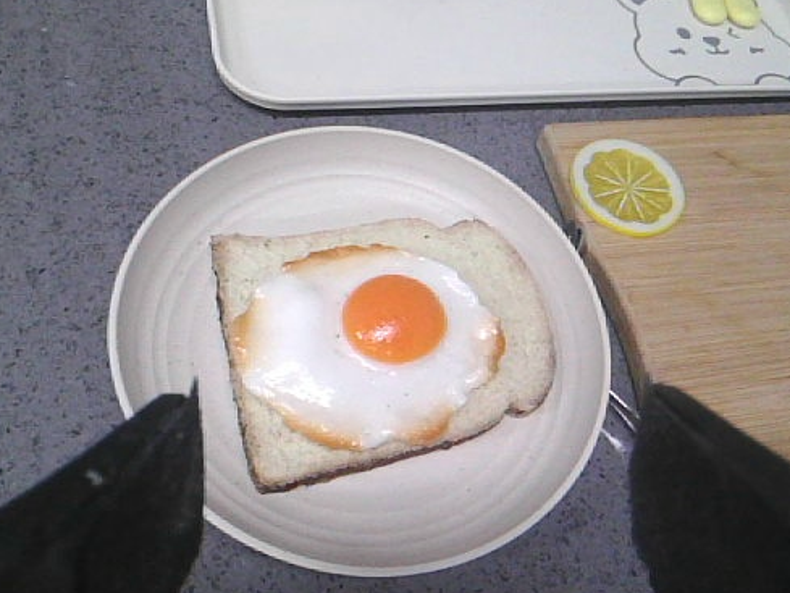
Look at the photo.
How far is the round white plate at [425, 513] from the white tray at [425, 4]? Use centimetres. Format: JSON
Answer: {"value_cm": 29.8}
Which object lies further away from the lens, the white tray at [425, 4] or the bread? Format: JSON
Answer: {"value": "white tray"}
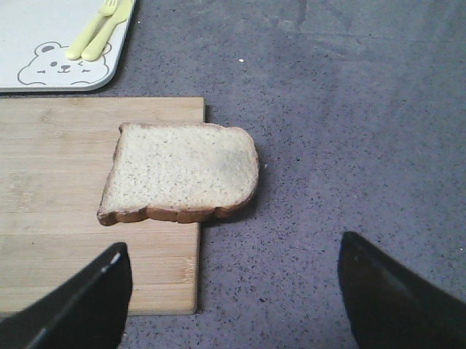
How far is the white tray at [39, 28] from the bread at [177, 172]? Use centimetres. Format: JSON
Answer: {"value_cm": 36.8}
Which object lies further away from the lens, the bread or the white tray? Format: JSON
Answer: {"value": "white tray"}
